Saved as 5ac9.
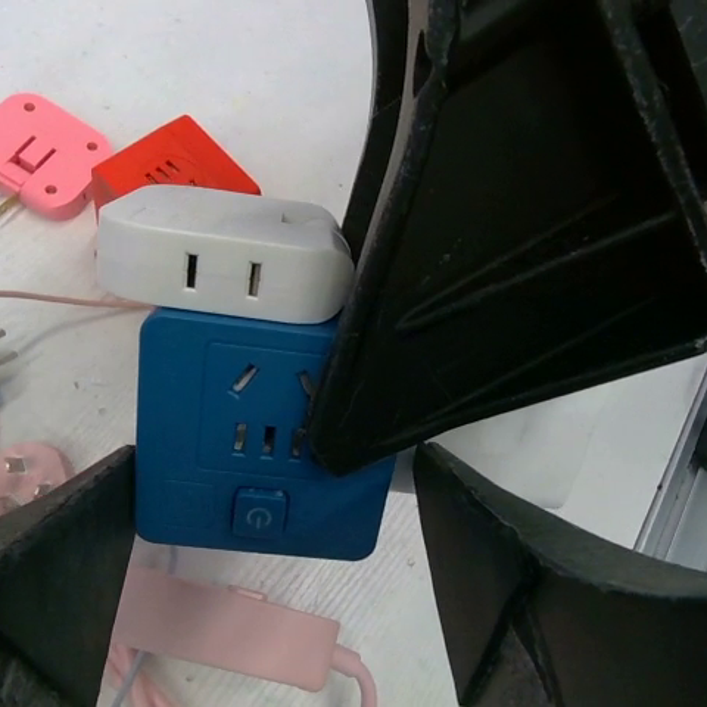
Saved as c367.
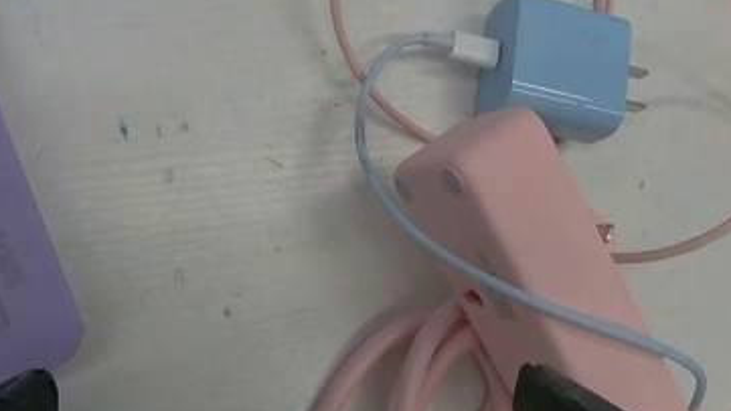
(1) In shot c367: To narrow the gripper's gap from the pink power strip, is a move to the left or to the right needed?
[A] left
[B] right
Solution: B
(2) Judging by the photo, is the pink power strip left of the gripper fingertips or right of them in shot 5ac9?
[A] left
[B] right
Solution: A
